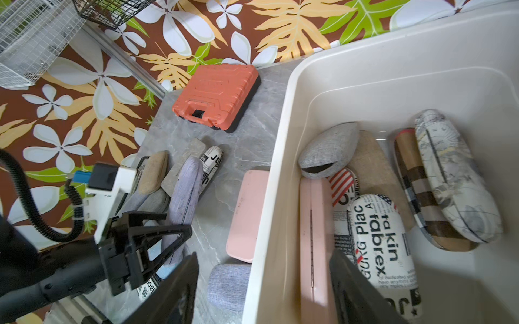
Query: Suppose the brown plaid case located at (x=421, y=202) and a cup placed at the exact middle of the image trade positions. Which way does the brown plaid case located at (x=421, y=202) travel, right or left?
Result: left
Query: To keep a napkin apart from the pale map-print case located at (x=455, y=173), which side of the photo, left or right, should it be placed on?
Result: left
